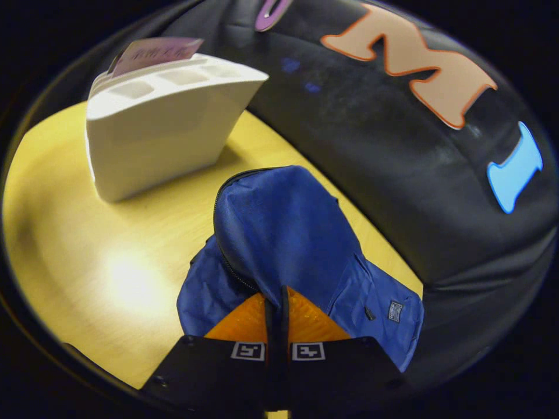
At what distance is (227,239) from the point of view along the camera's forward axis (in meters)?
0.125

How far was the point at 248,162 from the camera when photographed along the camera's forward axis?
37.6 centimetres

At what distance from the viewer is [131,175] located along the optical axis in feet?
0.574

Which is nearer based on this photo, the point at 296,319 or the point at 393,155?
the point at 296,319

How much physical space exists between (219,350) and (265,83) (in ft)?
1.983

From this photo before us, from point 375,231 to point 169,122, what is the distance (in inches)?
21.29

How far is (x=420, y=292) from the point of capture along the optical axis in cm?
42.7

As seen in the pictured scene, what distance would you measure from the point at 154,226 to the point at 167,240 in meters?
0.028

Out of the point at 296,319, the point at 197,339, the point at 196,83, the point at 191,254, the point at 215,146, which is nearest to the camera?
the point at 197,339

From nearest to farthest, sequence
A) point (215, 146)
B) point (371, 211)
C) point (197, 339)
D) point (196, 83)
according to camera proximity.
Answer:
point (197, 339) → point (196, 83) → point (215, 146) → point (371, 211)

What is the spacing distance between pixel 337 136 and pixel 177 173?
37.3cm

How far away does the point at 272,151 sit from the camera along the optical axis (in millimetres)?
451

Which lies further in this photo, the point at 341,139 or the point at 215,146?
the point at 341,139

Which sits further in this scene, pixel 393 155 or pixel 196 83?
pixel 393 155

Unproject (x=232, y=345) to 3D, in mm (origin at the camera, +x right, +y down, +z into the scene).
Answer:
(-21, 68, 59)

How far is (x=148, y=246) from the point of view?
0.576 ft

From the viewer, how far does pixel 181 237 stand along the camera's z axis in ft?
0.680

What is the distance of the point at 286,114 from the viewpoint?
0.457m

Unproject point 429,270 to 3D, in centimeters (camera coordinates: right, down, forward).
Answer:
(51.4, 23.4, 44.9)

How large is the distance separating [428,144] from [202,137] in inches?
17.27

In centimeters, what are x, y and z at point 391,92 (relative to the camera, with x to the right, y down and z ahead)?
(23.4, -28.4, 26.3)

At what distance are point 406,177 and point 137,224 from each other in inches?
20.58

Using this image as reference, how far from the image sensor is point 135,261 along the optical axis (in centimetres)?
15.6
